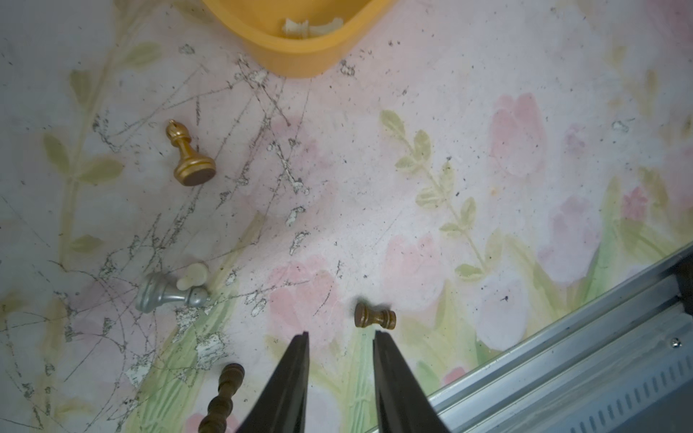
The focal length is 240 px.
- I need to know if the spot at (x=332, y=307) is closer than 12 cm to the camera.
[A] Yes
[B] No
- [B] No
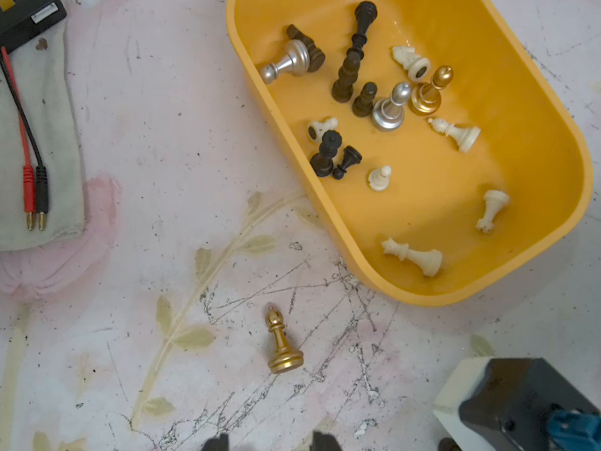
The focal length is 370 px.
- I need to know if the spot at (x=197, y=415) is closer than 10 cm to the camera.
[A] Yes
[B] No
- [B] No
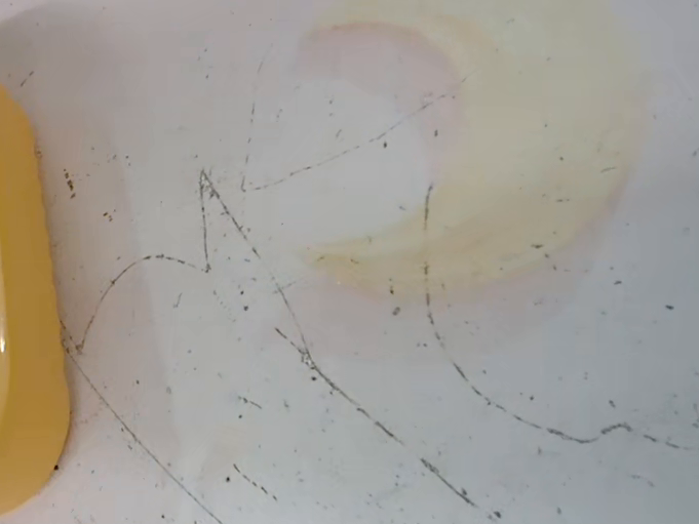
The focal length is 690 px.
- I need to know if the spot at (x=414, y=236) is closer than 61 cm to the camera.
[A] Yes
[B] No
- [A] Yes
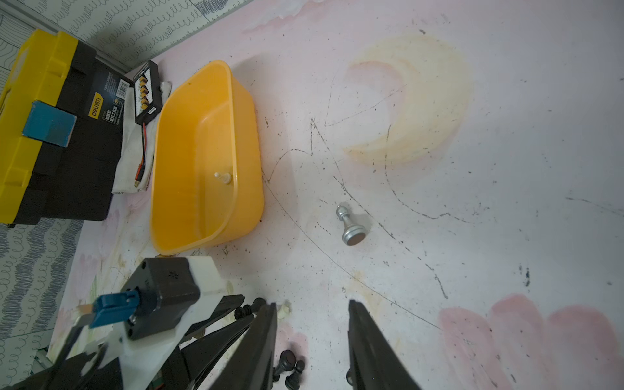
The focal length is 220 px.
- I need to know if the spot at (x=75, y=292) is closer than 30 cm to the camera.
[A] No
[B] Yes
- [A] No
